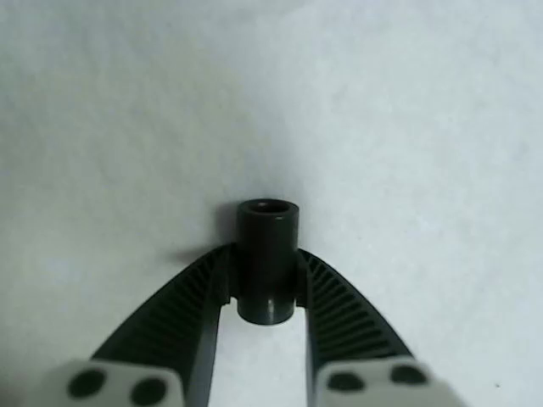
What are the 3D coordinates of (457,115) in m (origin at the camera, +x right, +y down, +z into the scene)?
(0.056, -0.028, 0.120)

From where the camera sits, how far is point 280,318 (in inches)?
5.07

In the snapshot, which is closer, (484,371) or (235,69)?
(235,69)

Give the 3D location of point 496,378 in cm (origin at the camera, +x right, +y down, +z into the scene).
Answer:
(8.6, 6.9, 15.2)

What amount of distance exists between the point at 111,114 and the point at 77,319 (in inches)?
2.99

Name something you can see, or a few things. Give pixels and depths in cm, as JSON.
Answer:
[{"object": "black sleeve", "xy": [271, 255], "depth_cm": 11.9}]

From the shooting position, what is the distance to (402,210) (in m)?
0.129

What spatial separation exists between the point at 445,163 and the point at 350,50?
0.048 metres

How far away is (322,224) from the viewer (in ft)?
0.422

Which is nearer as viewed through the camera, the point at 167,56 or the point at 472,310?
the point at 167,56

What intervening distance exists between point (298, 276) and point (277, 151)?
4.1cm

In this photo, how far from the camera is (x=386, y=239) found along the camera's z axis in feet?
0.430

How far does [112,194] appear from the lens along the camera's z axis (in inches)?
4.81

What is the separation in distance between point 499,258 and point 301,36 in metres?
0.101

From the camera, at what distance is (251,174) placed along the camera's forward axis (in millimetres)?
122

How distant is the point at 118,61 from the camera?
0.107 metres

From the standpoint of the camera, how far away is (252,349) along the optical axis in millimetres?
145
